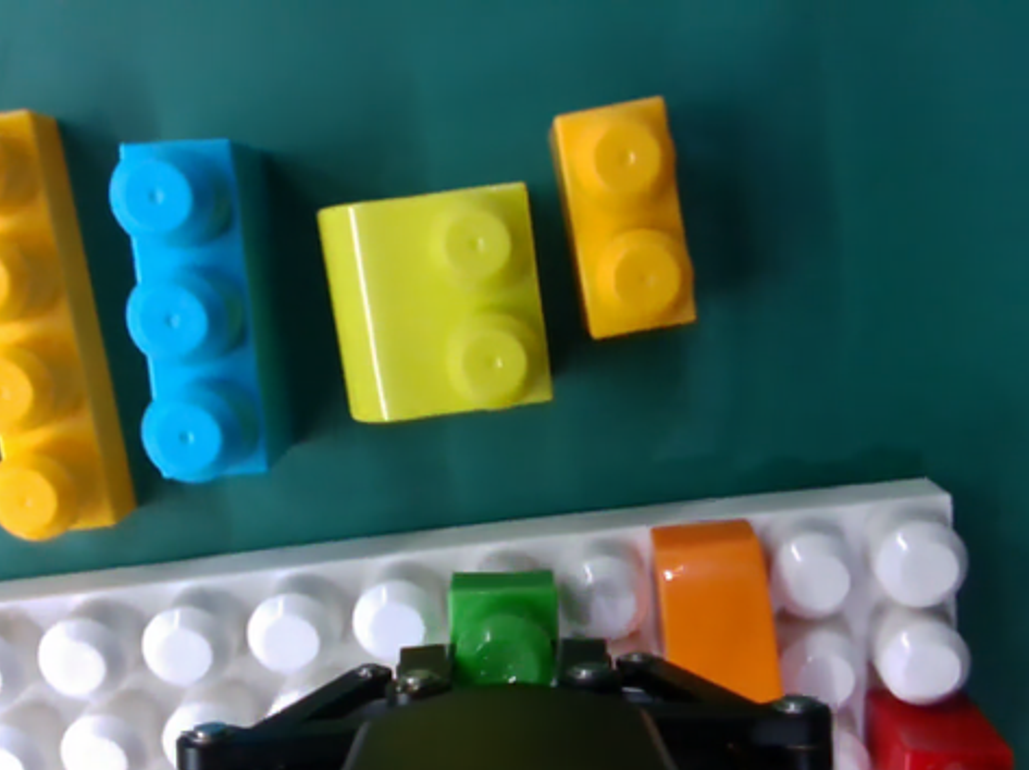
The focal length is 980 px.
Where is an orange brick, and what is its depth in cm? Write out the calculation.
Pixel: (708, 555)
Edge pixels: (662, 620), (770, 607)
Apparent size = √((770 − 662)² + (620 − 607)²) = 109 px
Physical size ≈ 3.2 cm
Distance from the camera = focal length × physical size / apparent size = 980 × 3.2 / 109 = 28.8 cm
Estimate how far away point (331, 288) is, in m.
0.293
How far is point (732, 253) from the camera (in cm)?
31.9
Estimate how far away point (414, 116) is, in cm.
31.1
